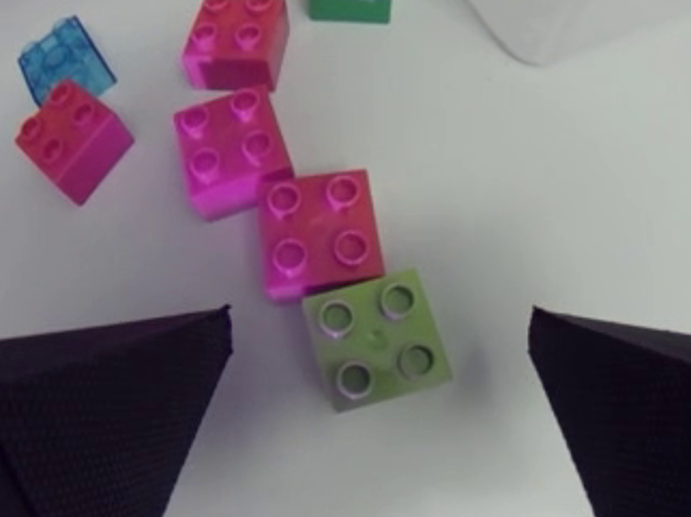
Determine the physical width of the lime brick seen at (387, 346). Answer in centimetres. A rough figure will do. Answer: 3 centimetres
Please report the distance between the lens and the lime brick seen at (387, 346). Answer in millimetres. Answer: Roughly 118 millimetres from the viewpoint.
